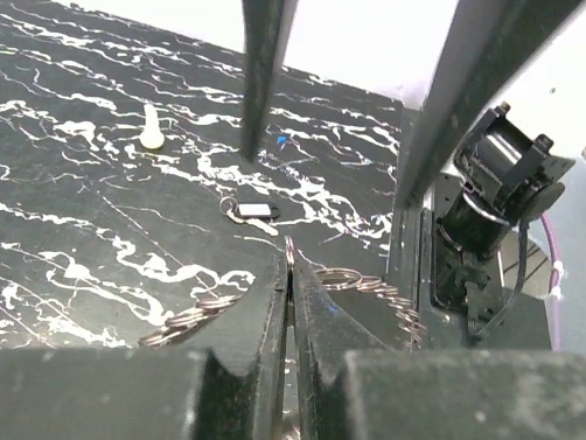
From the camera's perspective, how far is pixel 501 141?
380 mm

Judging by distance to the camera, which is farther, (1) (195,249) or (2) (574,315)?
(2) (574,315)

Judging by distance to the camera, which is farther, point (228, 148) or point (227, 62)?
point (227, 62)

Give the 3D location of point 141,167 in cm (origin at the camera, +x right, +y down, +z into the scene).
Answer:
(-15.4, -5.3, 46.5)

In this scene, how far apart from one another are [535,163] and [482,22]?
0.919 feet

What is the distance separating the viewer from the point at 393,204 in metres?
0.505

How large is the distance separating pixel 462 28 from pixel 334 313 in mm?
95

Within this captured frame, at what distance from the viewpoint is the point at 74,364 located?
3.3cm

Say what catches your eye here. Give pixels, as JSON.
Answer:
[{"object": "ring", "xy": [379, 288]}]

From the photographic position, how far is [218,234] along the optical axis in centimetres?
42.7

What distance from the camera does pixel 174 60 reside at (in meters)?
0.615

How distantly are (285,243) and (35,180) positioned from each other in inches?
9.49

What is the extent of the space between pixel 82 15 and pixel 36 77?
17.1 centimetres

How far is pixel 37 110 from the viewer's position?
1.613ft

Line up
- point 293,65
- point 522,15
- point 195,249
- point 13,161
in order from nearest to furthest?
point 522,15
point 195,249
point 13,161
point 293,65

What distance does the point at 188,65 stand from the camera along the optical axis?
61.2cm

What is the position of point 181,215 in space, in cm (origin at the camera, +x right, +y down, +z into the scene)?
(-10.5, -0.4, 43.2)

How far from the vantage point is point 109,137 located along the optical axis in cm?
48.5
